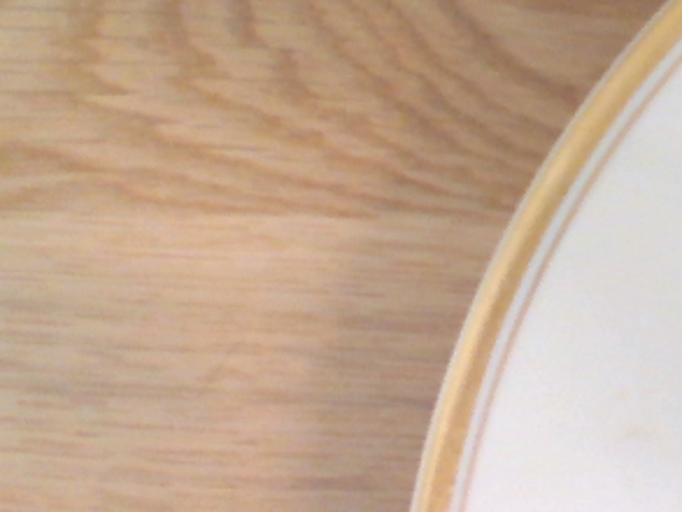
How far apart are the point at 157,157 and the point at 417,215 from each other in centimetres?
3.5

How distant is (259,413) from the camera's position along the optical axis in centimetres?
18.8

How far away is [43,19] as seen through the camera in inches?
7.56

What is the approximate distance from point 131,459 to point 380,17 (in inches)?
2.60

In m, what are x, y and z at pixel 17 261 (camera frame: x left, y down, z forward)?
(0.042, 0.001, 0.192)

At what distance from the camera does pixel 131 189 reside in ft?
0.624

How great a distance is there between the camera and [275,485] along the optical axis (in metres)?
0.187

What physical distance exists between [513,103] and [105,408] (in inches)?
2.61

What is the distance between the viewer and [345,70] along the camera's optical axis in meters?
0.186

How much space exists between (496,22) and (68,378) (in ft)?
0.238

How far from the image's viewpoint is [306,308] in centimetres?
18.7

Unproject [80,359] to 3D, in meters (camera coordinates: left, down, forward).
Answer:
(0.034, 0.013, 0.191)

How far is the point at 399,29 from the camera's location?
185 millimetres

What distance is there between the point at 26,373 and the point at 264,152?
4.2 cm

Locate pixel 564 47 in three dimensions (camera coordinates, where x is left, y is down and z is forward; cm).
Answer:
(-2.9, -2.7, 18.2)

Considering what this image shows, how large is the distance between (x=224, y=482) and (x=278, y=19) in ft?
0.200

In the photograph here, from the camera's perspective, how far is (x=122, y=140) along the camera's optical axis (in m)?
0.190

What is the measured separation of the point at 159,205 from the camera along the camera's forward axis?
0.622 feet
